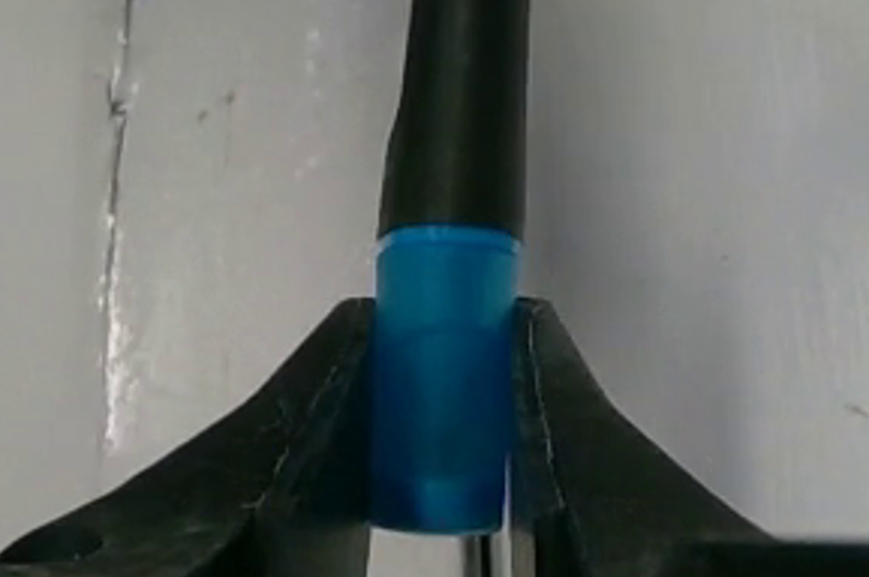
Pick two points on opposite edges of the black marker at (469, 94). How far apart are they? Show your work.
True size ≈ 1.5 cm
Edges: (405, 91), (525, 97)
Size in pixels = √((525 − 405)² + (97 − 91)²) = 120 px
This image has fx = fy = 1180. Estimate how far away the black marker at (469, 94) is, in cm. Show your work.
Distance from the camera = focal length × true size / size in pixels = 1180 × 1.5 / 120 = 14.8 cm
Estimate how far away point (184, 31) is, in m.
0.47
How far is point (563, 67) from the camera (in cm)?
39.6
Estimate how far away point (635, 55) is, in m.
0.39
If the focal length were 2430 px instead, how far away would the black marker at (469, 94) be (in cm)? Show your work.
Distance from the camera = focal length × true size / size in pixels = 2430 × 1.5 / 120 = 30.4 cm
